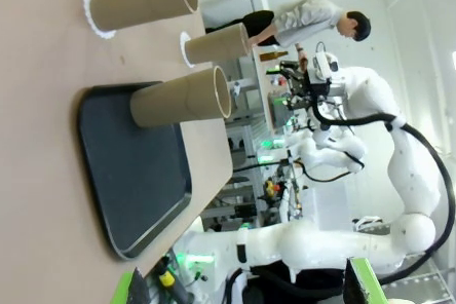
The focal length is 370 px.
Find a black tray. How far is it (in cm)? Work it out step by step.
Location: (137, 166)
Opposite edges: (119, 85), (152, 239)
Size in the image = √((152 - 119)² + (239 - 85)²) = 157 px
Real size ≈ 26.1 cm
Distance = focal length · real size / size in the image = 370 · 26.1 / 157 = 61.5 cm
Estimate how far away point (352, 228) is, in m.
2.40
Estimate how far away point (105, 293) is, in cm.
46.5
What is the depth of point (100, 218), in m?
0.49
